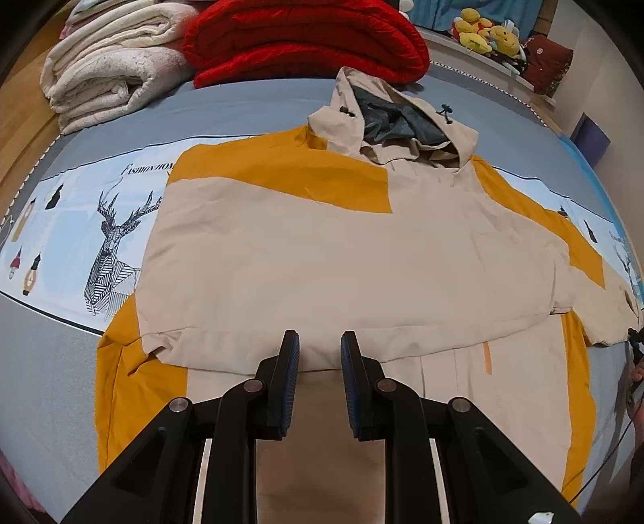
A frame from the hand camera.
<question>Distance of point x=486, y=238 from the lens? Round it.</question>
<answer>26 cm</answer>
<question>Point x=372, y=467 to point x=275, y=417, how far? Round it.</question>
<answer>14 cm</answer>
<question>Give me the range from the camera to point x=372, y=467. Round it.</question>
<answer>14 cm</answer>
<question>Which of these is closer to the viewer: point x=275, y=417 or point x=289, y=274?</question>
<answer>Point x=275, y=417</answer>
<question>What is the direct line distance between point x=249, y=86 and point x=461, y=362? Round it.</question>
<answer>61 cm</answer>
